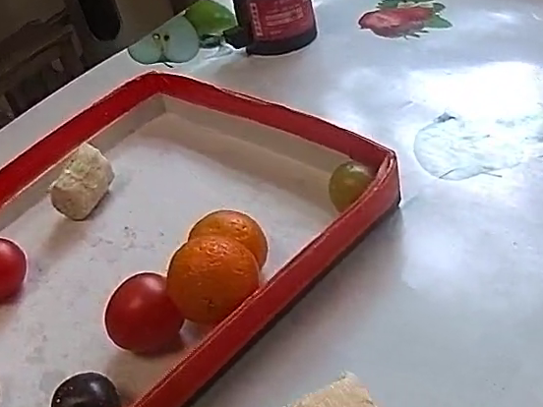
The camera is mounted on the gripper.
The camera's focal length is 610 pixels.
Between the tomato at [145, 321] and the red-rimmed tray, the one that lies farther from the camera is the red-rimmed tray.
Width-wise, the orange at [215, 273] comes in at 35 millimeters.
